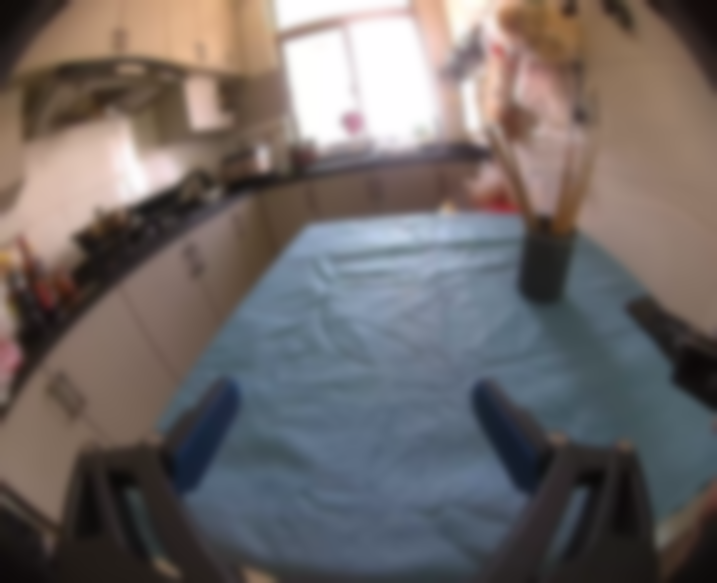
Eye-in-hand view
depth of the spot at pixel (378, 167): 143 cm.
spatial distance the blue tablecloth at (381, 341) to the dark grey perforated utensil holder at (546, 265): 23 cm.
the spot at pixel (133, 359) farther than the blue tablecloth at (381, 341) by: 38 cm.
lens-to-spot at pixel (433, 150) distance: 165 cm.
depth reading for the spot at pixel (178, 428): 7 cm.
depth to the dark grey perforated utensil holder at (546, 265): 28 cm.
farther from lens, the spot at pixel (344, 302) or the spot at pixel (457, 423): The spot at pixel (344, 302).
